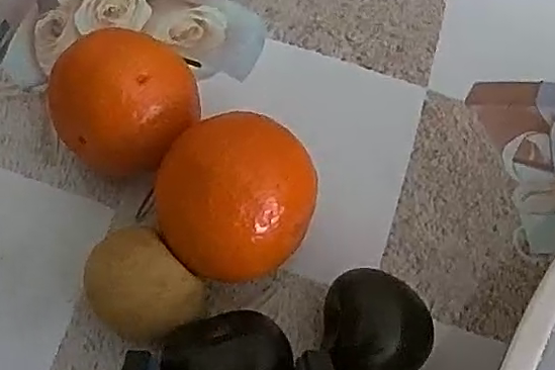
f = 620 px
camera fixed. does the small tan fruit at (144, 284) move left or right to get centred horizontally? right
Is the small tan fruit at (144, 284) less than 60 mm wide from edge to edge? Yes or no? yes
